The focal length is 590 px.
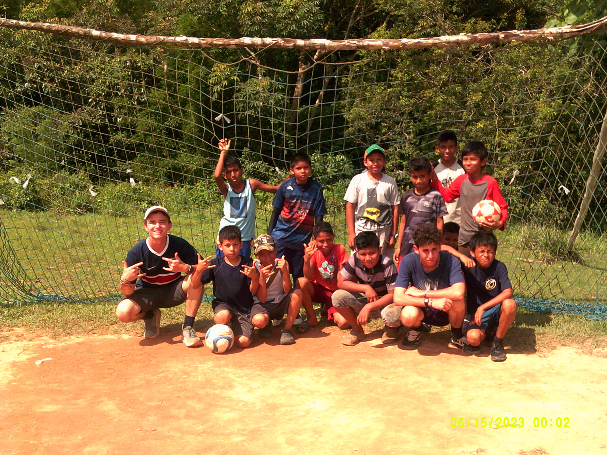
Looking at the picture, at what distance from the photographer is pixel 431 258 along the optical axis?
475 cm

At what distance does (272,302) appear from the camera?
5.23m

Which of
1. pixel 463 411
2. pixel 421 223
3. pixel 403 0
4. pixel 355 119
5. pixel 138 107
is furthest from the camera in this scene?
pixel 403 0

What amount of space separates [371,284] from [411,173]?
1058 mm

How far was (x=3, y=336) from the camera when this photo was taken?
17.8 feet

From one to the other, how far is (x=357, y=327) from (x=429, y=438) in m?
1.72

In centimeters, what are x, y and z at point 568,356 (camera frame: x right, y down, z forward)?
(213, 104, 478)

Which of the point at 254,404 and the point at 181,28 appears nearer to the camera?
the point at 254,404

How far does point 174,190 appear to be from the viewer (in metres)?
8.30

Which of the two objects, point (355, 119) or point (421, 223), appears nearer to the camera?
point (421, 223)

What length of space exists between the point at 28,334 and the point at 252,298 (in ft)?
6.92

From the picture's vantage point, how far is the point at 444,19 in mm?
12164

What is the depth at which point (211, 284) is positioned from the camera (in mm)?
7230

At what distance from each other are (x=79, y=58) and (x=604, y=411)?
33.4 ft

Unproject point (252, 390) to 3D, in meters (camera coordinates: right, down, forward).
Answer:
(-0.36, 1.16, 4.23)

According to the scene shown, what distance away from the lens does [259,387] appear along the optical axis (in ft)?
14.1

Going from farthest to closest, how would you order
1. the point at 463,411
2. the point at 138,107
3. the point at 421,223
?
the point at 138,107
the point at 421,223
the point at 463,411

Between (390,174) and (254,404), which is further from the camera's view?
(390,174)

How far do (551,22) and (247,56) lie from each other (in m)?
6.08

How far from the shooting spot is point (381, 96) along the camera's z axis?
24.9 ft

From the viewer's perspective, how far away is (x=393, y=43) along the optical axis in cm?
566

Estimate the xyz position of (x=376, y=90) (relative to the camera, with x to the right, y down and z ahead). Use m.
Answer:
(1.03, -1.93, 8.34)

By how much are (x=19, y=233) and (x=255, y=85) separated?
428 centimetres
